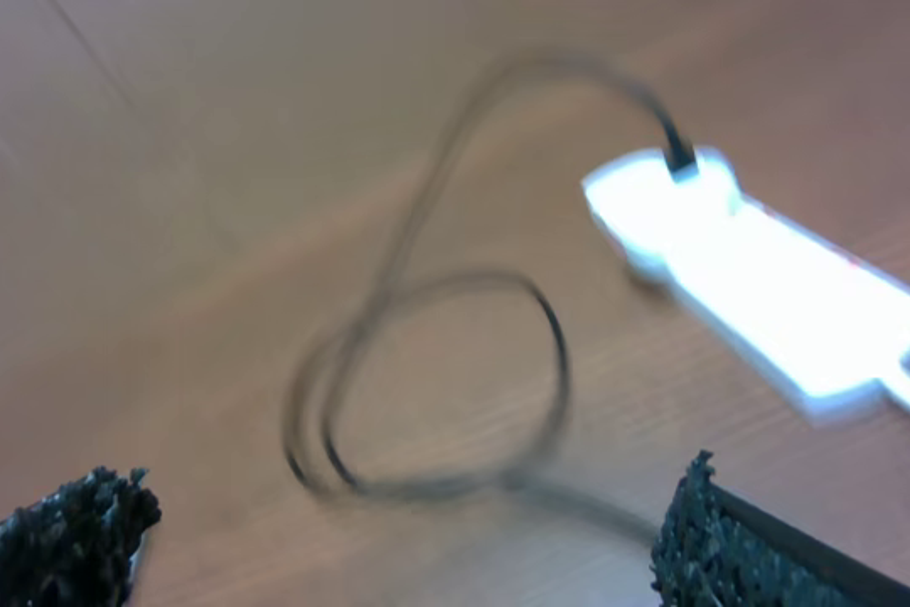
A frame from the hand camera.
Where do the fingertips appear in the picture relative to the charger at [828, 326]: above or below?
below

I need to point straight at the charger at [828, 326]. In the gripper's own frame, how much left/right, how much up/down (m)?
0.184 right, 0.037 down

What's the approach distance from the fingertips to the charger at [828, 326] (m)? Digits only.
0.141

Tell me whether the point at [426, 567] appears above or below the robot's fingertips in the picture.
below

